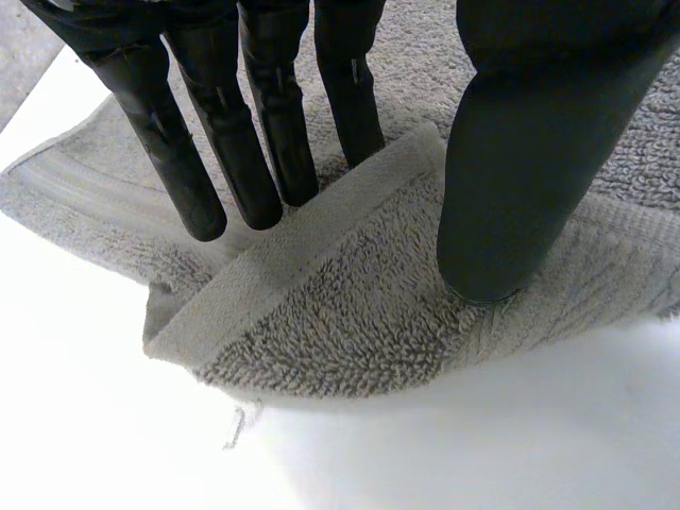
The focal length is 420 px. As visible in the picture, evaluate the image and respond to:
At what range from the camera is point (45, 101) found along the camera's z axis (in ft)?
1.592

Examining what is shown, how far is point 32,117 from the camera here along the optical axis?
484mm

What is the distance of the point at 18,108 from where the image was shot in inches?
20.56

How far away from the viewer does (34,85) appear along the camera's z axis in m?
0.524

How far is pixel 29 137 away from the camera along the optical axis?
0.462 metres

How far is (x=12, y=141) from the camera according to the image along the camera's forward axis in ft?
1.597
